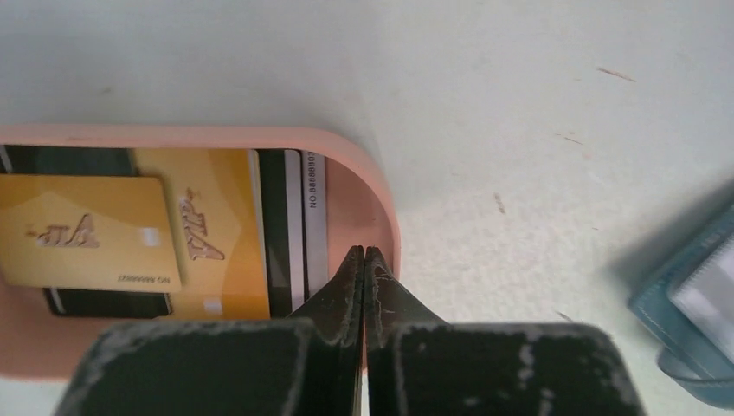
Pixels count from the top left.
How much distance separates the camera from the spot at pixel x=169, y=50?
149 mm
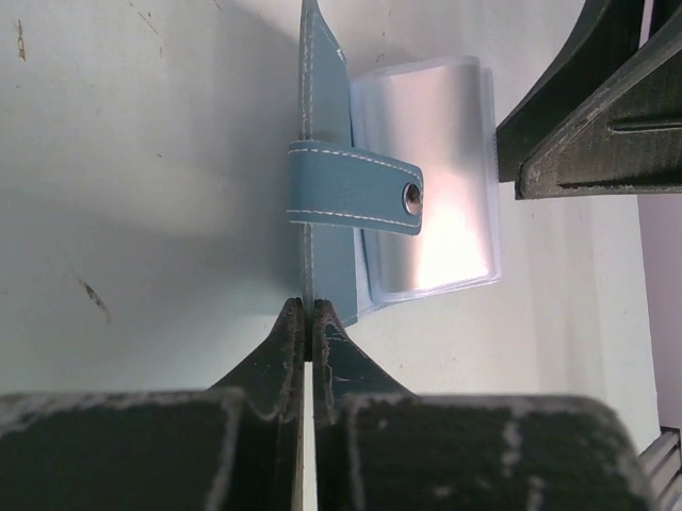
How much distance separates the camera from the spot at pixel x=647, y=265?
615 mm
